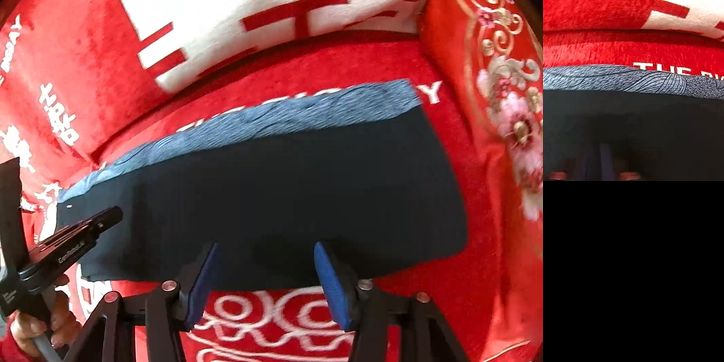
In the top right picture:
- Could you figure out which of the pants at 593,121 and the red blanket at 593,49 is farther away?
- The red blanket.
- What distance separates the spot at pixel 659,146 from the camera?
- 15.1 cm.
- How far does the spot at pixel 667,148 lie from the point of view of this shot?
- 15.1 cm.
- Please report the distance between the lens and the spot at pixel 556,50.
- 19.9 cm.
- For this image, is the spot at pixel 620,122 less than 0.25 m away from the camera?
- Yes.
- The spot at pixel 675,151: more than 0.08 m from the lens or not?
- Yes.
